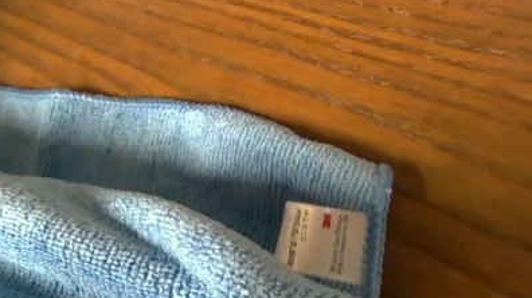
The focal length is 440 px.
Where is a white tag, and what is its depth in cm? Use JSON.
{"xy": [323, 231], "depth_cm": 14.1}
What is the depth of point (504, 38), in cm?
14.3
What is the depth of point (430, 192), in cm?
14.0
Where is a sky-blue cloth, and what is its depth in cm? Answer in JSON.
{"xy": [49, 220], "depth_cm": 14.4}
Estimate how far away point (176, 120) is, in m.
0.170
